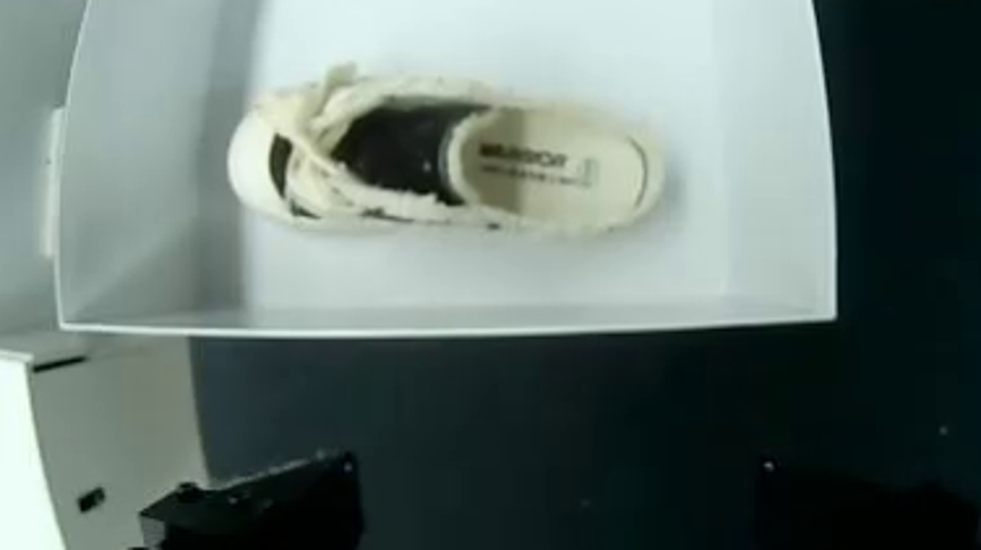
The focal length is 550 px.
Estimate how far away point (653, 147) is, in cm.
30.1
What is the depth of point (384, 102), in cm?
27.6
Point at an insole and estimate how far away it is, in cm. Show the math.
Position in the image: (554, 168)
Edge pixels: (549, 220), (565, 115)
Size in pixels = sqrt((565 - 549)^2 + (220 - 115)^2) = 106 px
Actual size ≈ 6.3 cm
Depth = focal length * actual size / size in pixels = 550 * 6.3 / 106 = 32.7 cm
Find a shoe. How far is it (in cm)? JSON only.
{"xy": [345, 152], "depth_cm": 28.2}
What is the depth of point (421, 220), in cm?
25.3
